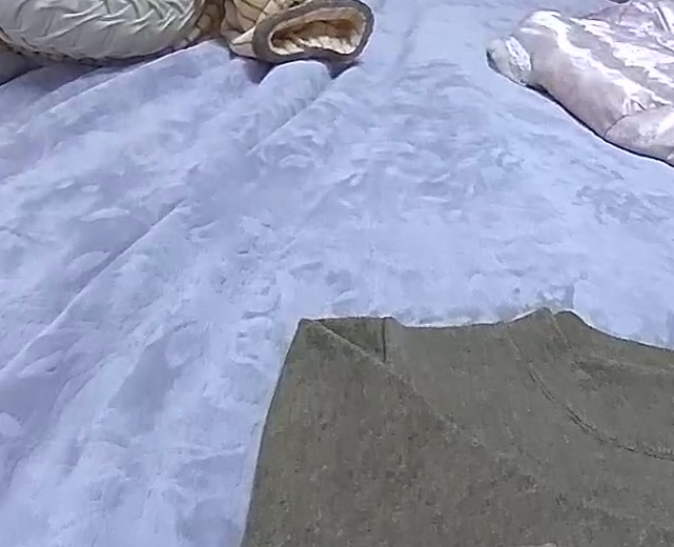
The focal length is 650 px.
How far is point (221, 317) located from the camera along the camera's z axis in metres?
0.351

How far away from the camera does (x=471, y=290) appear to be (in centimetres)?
39.3

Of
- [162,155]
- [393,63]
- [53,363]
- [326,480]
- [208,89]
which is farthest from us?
[393,63]

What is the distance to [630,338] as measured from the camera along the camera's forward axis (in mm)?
371

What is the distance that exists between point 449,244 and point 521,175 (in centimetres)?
12.5

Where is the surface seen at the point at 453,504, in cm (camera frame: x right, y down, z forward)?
(4.9, 10.0, 26.5)

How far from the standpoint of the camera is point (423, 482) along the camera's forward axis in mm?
273

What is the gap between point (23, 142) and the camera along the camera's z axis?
1.693 ft

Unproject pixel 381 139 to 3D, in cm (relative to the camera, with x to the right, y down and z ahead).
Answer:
(3.3, -11.4, 54.8)

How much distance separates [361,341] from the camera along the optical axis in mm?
342

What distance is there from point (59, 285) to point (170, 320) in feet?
0.284

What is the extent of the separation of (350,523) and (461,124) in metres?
0.418

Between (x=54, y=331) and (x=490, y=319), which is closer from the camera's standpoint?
(x=54, y=331)

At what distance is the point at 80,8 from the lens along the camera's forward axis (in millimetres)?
590

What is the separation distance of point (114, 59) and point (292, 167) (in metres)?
0.330

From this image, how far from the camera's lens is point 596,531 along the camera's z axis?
254 mm

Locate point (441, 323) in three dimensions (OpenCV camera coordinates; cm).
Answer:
(5.9, 2.9, 36.7)

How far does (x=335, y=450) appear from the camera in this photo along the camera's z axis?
28.1cm

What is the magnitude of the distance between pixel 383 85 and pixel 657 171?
0.290 m

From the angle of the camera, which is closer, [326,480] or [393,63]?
[326,480]

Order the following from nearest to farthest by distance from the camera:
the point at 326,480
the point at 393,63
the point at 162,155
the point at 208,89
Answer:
1. the point at 326,480
2. the point at 162,155
3. the point at 208,89
4. the point at 393,63

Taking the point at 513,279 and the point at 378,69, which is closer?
the point at 513,279

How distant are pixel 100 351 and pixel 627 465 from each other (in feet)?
0.905
